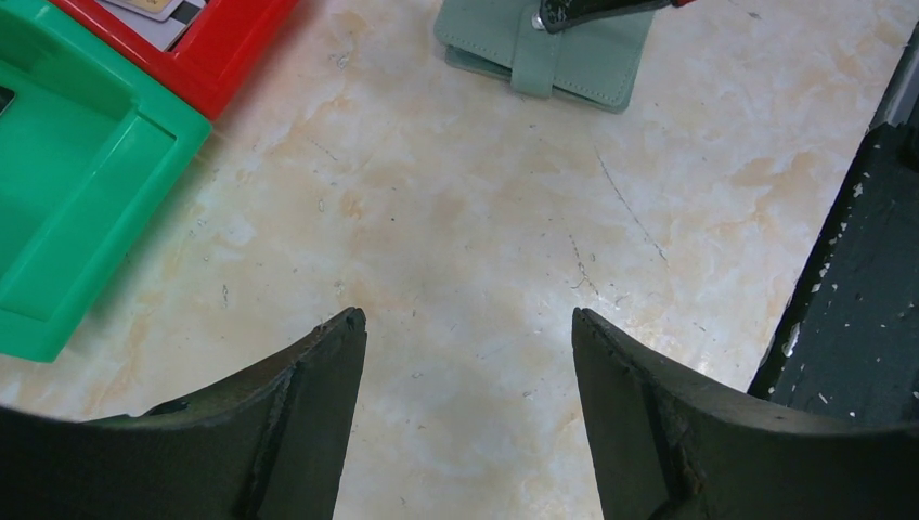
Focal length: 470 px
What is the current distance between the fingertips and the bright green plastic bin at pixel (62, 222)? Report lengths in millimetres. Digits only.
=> 165
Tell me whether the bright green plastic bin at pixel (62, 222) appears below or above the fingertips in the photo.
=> above
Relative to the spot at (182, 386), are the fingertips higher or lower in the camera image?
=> higher
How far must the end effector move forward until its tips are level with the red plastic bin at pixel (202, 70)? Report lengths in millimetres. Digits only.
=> 117
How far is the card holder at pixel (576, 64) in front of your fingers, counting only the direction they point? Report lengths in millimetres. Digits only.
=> 157
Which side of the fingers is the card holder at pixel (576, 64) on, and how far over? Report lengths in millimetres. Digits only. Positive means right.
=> +57
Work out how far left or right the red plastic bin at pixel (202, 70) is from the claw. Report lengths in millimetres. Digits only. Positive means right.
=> -119
